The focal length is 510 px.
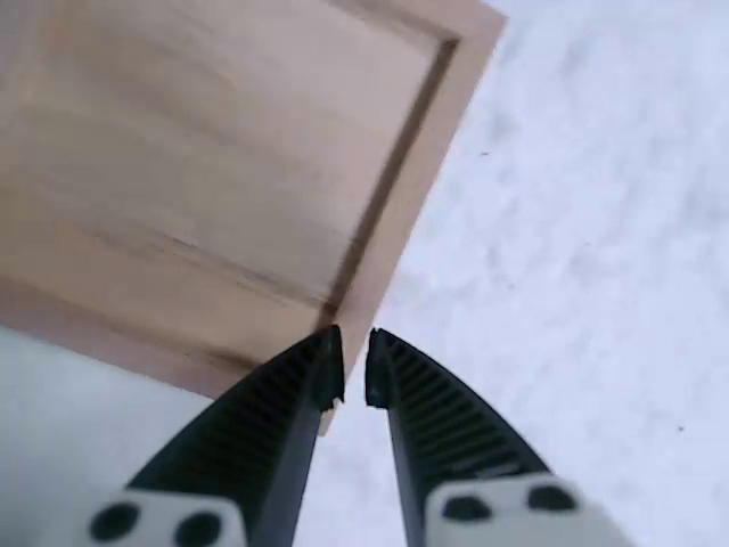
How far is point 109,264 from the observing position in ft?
0.459

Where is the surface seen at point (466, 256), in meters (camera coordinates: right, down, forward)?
(0.025, -0.005, 0.146)

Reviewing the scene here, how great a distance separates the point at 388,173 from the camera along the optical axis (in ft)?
0.466

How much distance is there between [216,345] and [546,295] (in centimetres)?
9.5

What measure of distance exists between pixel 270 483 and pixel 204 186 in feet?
0.285

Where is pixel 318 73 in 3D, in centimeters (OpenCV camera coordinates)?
(-1.6, -5.4, 13.8)

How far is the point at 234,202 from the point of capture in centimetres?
14.0

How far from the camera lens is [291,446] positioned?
9.3 centimetres

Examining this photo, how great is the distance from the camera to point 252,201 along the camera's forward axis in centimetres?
14.1

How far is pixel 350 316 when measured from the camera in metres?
0.144

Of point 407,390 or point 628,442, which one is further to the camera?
point 628,442

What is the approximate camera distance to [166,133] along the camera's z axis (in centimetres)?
13.8

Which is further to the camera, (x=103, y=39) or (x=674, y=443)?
(x=674, y=443)

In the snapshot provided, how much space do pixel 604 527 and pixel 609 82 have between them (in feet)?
0.389

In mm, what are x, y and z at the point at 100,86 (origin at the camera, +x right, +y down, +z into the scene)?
(-72, -49, 135)

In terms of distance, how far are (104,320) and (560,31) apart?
147 mm

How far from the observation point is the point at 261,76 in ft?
0.451

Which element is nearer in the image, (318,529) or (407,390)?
(407,390)

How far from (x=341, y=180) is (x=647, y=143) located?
8.7 centimetres

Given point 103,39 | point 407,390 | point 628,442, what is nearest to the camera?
point 407,390

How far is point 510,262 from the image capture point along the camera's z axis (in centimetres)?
14.7

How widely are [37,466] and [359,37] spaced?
0.491 ft

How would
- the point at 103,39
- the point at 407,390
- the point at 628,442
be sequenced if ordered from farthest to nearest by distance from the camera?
the point at 628,442, the point at 103,39, the point at 407,390
